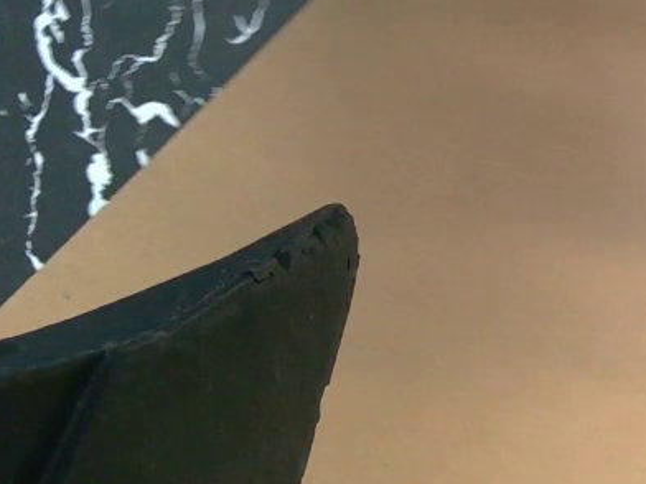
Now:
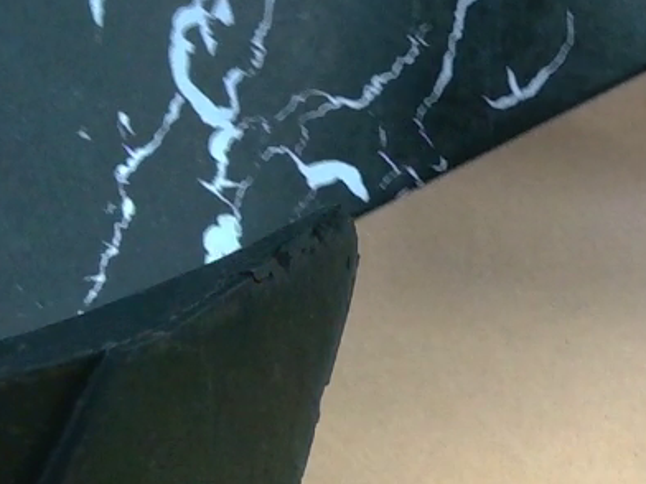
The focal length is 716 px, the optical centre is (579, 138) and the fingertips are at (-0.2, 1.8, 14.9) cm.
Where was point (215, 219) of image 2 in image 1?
[91, 158]
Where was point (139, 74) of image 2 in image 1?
[24, 65]
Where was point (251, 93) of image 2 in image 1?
[90, 64]
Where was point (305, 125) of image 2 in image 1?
[127, 80]
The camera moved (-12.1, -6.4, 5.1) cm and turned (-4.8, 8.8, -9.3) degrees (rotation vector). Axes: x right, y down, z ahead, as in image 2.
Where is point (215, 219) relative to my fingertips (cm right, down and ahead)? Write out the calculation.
In image 1: (91, 158)
Lens distortion: small
Without the rotation = (91, 158) rotated by (4.8, -8.8, 9.3) degrees = (-85, -3)
Parallax in x = -85 − 215 = -300 px
Pixels from centre = -85 − 579 = -664 px
Depth = (focal length × move right − pixels from centre × move ahead) / parallax = (716 × (-12.1) − (-664) × 5.1) / (-300) = (-8663.6 − (-3386.4)) / (-300) = -5277.2 / (-300) = 17.6 cm
Right of the camera = (x − centre x) × depth / focal length = (215 − 579) × 17.6 / 716 = -8.9 cm
Down from the camera = (y − centre y) × depth / focal length = (219 − 138) × 17.6 / 716 = 2.0 cm
From the fingertips = (right, down, depth) − fingertips = (-8.9, 2.0, 17.6) − (-0.2, 1.8, 14.9) = (-8.7, 0.2, 2.7) cm
Between the fingers? no
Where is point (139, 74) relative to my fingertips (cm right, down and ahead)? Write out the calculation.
In image 1: (24, 65)
Lens distortion: small
Without the rotation = (24, 65) rotated by (4.8, -8.8, 9.3) degrees = (-162, -126)
Parallax in x = -162 − 139 = -301 px
Pixels from centre = -162 − 579 = -741 px
Depth = (focal length × move right − pixels from centre × move ahead) / parallax = (716 × (-12.1) − (-741) × 5.1) / (-301) = (-8663.6 − (-3779.1)) / (-301) = -4884.5 / (-301) = 16.2 cm
Right of the camera ≈ -10.1 cm
Down from the camera ≈ -1.5 cm
From the fingertips = (right, down, depth) − fingertips = (-10.1, -1.5, 16.2) − (-0.2, 1.8, 14.9) = (-9.9, -3.3, 1.3) cm
Between the fingers? no
